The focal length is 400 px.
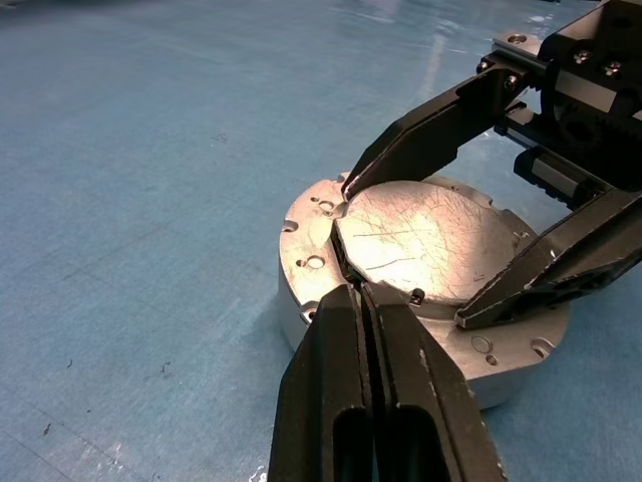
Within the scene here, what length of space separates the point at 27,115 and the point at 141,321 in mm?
188

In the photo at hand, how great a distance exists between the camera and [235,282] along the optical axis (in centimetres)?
15.7

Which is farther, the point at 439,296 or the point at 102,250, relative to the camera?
the point at 102,250

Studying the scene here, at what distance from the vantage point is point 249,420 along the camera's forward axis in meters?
0.118

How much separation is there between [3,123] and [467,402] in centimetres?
28.7

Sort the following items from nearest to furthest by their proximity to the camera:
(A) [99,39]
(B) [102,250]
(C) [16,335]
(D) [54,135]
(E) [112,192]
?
(C) [16,335] → (B) [102,250] → (E) [112,192] → (D) [54,135] → (A) [99,39]

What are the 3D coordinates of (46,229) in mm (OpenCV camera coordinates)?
(-118, -7, 167)

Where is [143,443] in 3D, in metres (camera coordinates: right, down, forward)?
(-0.050, 0.055, 0.110)

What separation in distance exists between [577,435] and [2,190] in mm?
252

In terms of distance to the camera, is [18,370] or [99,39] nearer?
[18,370]

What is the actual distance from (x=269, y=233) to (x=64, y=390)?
0.314 feet

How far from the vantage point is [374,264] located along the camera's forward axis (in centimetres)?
11.2

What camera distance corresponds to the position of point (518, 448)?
0.389 feet

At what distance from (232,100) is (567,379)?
0.844ft

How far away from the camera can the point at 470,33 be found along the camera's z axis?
0.509 metres

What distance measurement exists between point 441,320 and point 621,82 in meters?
0.086

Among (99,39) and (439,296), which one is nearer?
(439,296)

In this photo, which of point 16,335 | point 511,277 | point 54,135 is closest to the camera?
point 511,277

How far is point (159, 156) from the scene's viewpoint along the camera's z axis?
220mm

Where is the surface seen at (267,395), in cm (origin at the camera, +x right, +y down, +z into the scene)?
(-1.8, 4.7, 12.4)

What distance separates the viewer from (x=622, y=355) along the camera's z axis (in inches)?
5.74

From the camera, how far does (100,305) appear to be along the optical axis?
0.141m

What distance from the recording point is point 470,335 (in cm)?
10.5
